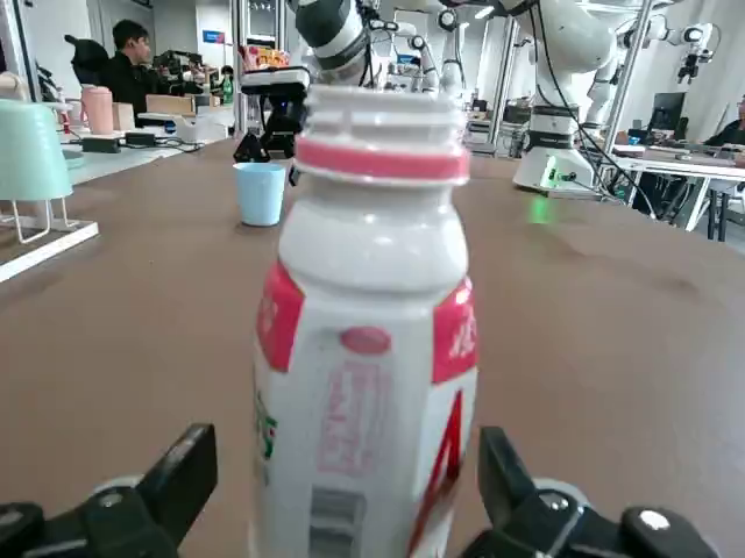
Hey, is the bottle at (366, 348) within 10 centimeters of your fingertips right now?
yes

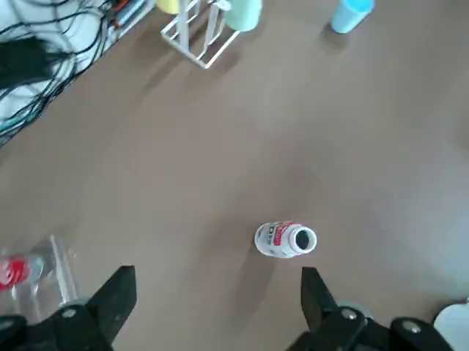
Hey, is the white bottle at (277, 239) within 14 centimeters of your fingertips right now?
no

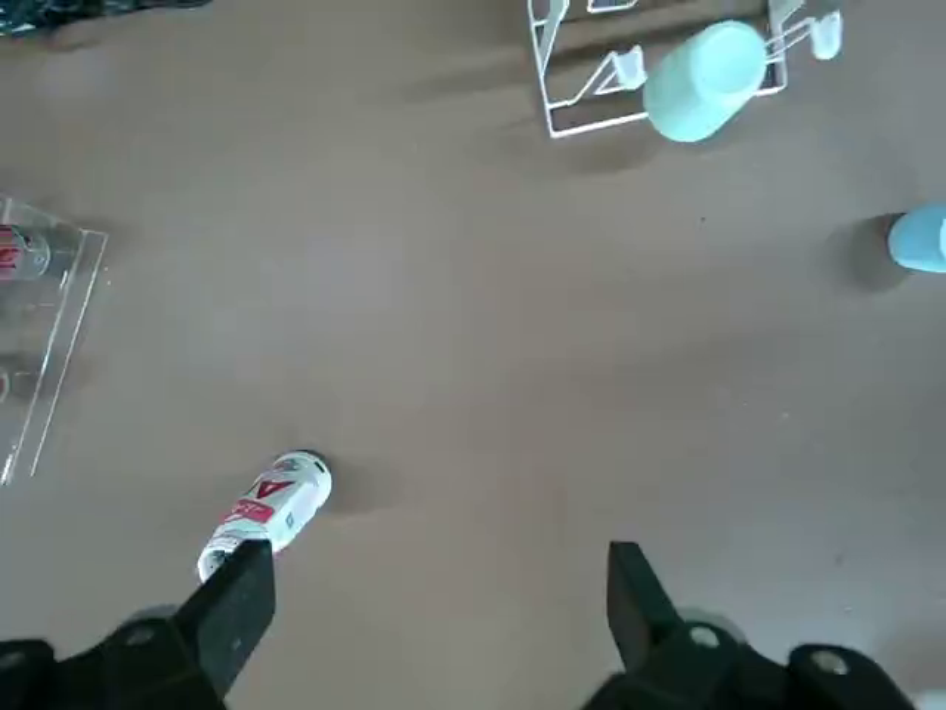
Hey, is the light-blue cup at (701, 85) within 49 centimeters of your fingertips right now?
yes

